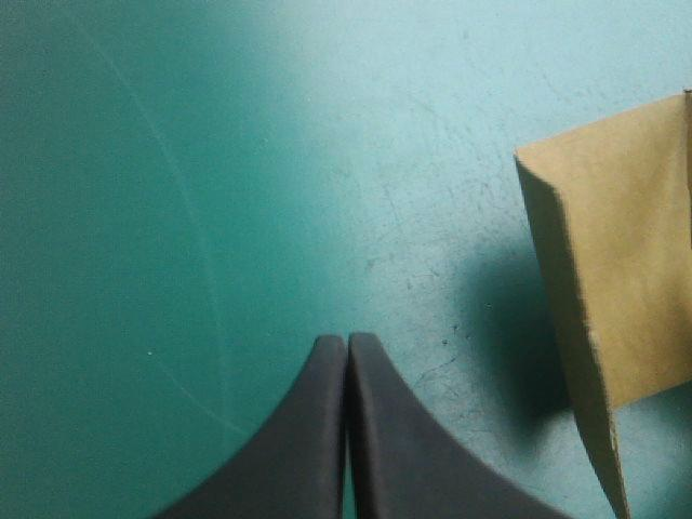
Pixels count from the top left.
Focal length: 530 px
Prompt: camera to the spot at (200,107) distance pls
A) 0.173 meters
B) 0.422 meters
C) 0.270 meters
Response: B

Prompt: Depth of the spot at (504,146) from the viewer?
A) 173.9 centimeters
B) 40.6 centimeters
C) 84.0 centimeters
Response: B

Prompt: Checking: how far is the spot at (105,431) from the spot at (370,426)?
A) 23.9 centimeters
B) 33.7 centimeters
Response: B

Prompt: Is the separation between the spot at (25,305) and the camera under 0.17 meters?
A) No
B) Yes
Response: A

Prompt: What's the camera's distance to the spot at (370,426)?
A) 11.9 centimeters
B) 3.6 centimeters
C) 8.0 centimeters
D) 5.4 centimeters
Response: C

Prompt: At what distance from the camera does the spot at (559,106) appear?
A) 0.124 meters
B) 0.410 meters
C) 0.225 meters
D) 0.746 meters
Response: B

